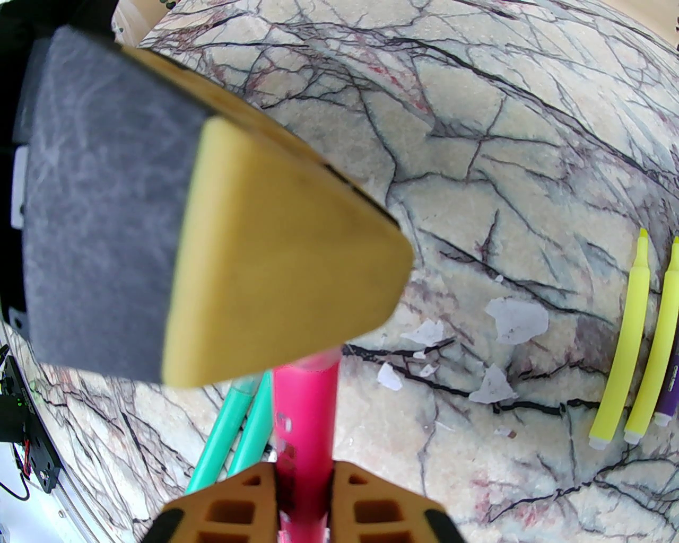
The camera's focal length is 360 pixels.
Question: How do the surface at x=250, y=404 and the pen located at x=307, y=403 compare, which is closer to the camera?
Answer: The pen located at x=307, y=403.

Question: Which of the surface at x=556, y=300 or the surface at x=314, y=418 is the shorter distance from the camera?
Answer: The surface at x=314, y=418.

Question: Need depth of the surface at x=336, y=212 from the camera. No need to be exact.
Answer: 4 cm.

